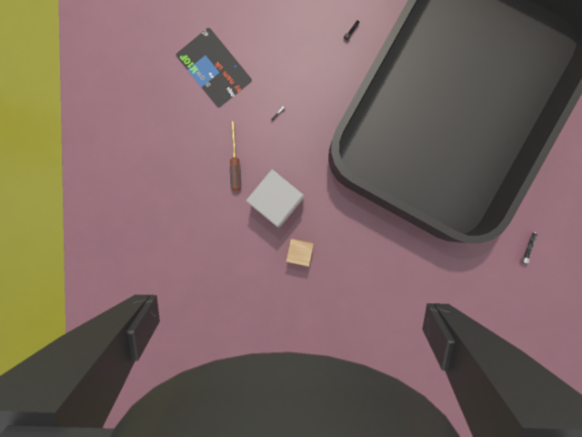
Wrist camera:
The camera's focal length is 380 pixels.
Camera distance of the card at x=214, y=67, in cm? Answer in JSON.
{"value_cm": 46.2}

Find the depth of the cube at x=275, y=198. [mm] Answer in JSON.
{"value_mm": 411}

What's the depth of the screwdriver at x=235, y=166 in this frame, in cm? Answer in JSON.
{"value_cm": 44.6}

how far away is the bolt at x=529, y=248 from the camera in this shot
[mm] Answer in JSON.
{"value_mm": 438}

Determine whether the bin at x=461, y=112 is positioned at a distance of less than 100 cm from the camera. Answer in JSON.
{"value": true}

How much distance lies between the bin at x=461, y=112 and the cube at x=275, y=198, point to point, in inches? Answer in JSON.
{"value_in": 9.6}

